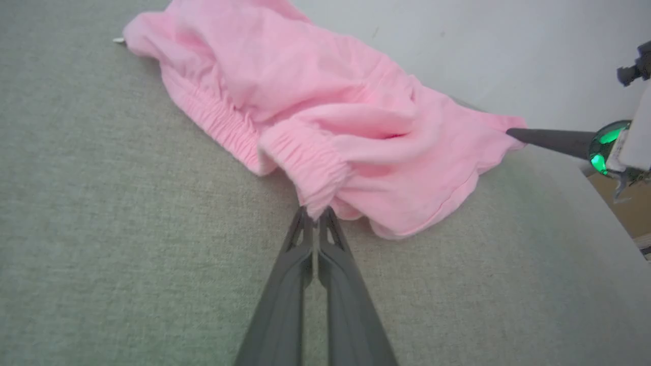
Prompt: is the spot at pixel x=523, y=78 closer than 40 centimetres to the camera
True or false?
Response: false

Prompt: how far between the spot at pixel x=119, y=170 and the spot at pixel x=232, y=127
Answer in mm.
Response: 64

